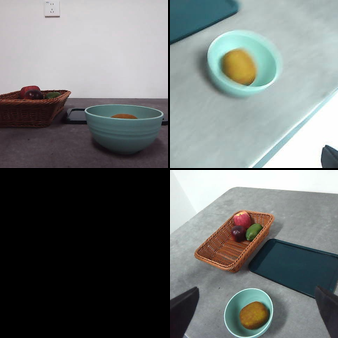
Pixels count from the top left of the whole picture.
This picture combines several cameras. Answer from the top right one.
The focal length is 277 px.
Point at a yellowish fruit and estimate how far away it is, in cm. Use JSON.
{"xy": [239, 66], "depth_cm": 45.3}
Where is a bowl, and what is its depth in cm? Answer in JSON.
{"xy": [267, 60], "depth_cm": 48.9}
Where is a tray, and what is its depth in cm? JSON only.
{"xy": [173, 5], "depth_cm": 55.8}
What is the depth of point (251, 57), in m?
0.477
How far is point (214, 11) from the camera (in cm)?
57.6
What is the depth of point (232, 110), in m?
0.455
